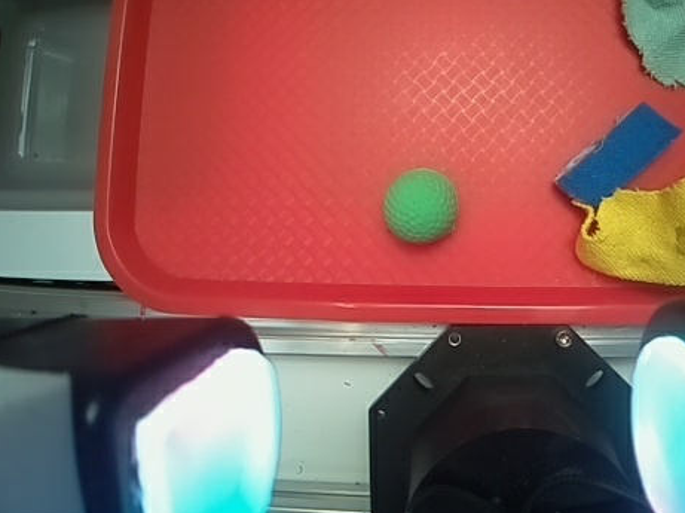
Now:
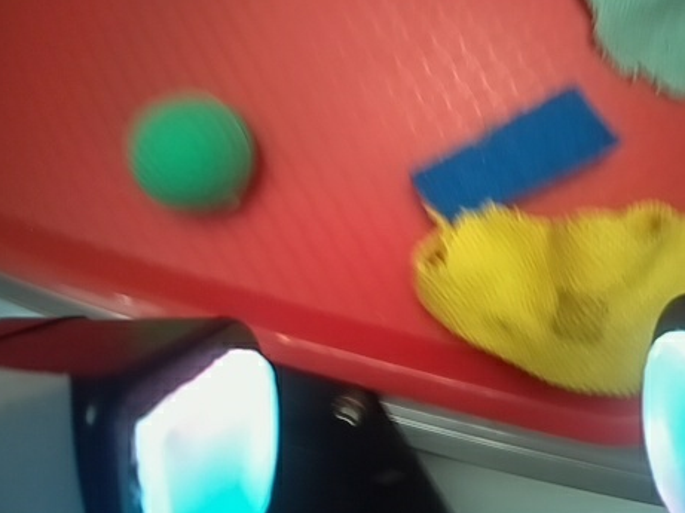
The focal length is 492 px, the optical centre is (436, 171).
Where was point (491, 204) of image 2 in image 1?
[616, 189]
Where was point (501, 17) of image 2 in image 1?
[580, 68]
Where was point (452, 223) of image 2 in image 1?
[595, 206]
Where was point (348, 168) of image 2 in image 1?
[509, 190]
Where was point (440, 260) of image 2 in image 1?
[597, 229]
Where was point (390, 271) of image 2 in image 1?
[553, 249]
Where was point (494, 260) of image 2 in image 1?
[629, 222]
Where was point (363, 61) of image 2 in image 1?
[499, 118]
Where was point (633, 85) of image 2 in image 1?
[675, 92]
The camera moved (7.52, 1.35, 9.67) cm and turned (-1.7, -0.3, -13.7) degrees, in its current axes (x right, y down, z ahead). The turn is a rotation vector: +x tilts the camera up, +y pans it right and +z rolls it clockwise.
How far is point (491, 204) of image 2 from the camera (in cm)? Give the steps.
Match in image 1: (616, 189)
Lens distortion: small
With the camera's turn undone = (616, 189) rotated by (1.7, 0.3, 13.7) degrees = (611, 217)
Disparity in x = 611 − 491 = 120 px
Pixels from centre = 611 − 436 = 175 px
Depth = (focal length × move right − pixels from centre × move ahead) ÷ disparity = (492 × 7.52 − 175 × 9.67) ÷ 120 = (3699.84 − 1692.25) ÷ 120 = 2007.59 ÷ 120 = 16.7 cm
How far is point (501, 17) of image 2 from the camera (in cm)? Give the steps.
Match in image 1: (580, 68)
Lens distortion: small
With the camera's turn undone = (580, 68) rotated by (1.7, 0.3, 13.7) degrees = (606, 90)
Disparity in x = 606 − 501 = 105 px
Pixels from centre = 606 − 436 = 170 px
Depth = (focal length × move right − pixels from centre × move ahead) ÷ disparity = (492 × 7.52 − 170 × 9.67) ÷ 105 = (3699.84 − 1643.9) ÷ 105 = 2055.94 ÷ 105 = 19.6 cm
